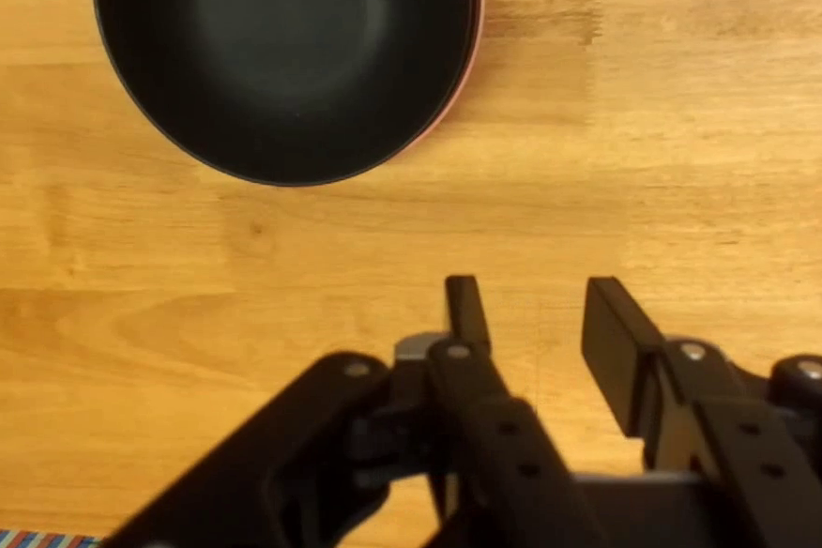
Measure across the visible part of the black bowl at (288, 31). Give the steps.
Actual span ≈ 19.2 cm
Edge pixels: (105, 47), (475, 47)
Apparent span = 475 - 105 = 370 px
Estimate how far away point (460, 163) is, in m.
0.417
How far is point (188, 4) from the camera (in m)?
0.396
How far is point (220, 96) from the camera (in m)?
0.405
